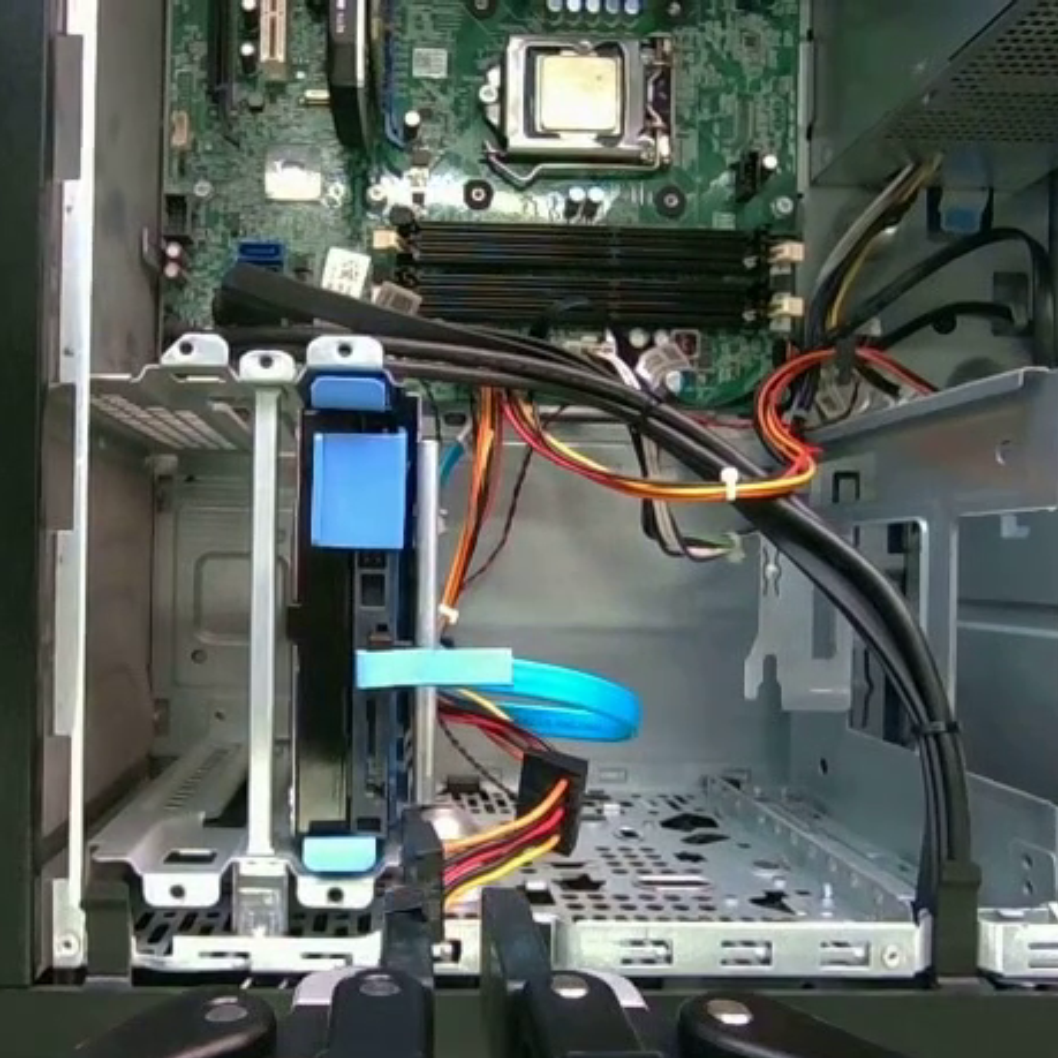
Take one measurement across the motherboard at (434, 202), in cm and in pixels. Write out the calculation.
Real span ≈ 24.1 cm
Edges: (167, 202), (796, 202)
Span in pixels = 796 − 167 = 629 px
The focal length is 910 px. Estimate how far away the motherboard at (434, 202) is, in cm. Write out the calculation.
Depth = focal length × real span / span in pixels = 910 × 24.1 / 629 = 34.9 cm
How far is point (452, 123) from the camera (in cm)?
35.0
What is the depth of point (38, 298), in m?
0.19
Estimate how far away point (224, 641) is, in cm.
36.1
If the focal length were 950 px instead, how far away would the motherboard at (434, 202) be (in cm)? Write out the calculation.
Depth = focal length × real span / span in pixels = 950 × 24.1 / 629 = 36.4 cm
